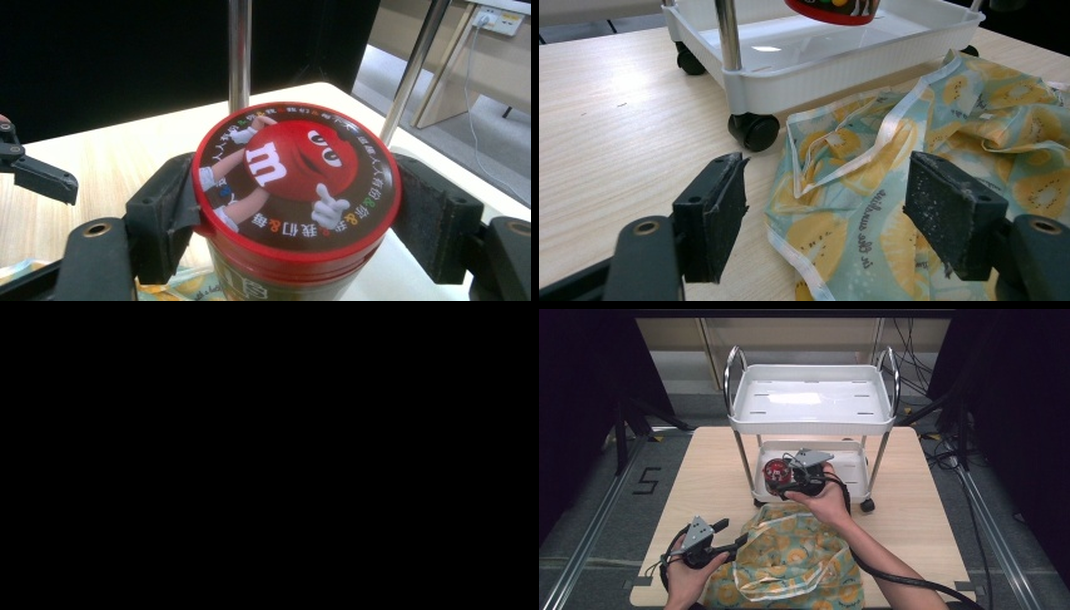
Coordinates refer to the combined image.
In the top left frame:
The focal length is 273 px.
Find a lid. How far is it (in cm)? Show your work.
Pixel: (294, 170)
Edge pixels: (193, 170), (400, 197)
Size in pixels = sqrt((400 - 193)^2 + (197 - 170)^2) = 209 px
Real size ≈ 5.9 cm
Distance from the camera = focal length * real size / size in pixels = 273 * 5.9 / 209 = 7.7 cm
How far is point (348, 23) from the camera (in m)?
1.306
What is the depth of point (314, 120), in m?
0.094
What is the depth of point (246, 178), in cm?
7.7
